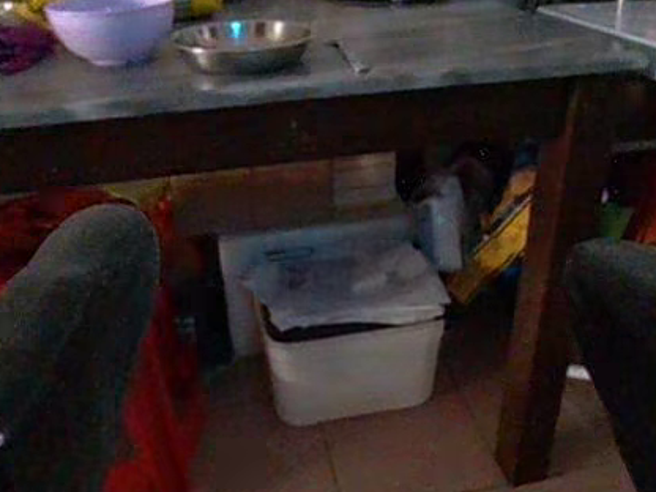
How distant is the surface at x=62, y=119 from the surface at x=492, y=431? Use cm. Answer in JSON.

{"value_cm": 88.8}

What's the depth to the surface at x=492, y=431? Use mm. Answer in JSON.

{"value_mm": 1136}

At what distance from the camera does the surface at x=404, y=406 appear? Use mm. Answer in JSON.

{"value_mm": 1169}

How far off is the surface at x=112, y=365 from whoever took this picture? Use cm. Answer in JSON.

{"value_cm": 8.2}

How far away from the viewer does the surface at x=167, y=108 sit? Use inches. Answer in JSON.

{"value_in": 22.9}

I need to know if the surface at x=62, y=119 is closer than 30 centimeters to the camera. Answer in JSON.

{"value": false}

